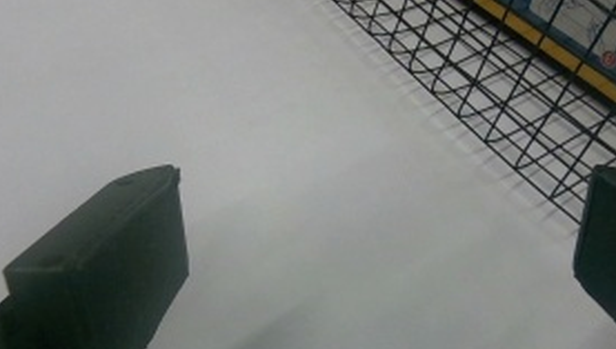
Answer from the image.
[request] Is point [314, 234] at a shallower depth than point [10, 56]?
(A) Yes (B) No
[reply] (A)
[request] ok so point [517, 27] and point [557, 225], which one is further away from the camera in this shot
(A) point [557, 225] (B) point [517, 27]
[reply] (B)
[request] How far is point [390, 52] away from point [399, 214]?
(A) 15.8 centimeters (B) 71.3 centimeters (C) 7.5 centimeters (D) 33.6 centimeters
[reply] (C)
